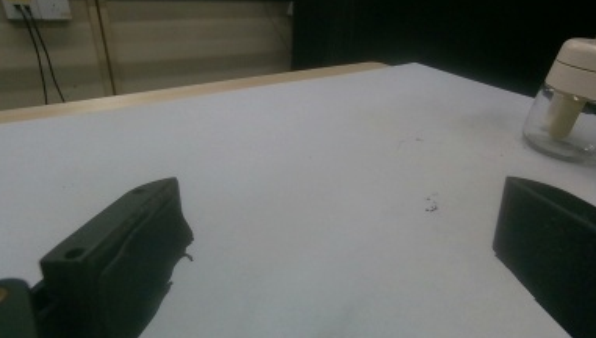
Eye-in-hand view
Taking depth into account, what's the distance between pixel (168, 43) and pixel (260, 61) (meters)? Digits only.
0.49
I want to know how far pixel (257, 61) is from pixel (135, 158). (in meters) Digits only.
1.59
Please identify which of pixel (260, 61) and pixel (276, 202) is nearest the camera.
pixel (276, 202)
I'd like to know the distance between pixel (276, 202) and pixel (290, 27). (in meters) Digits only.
1.73
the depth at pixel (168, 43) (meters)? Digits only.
1.47
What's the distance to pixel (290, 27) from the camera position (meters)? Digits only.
1.81
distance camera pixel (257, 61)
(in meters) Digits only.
1.78
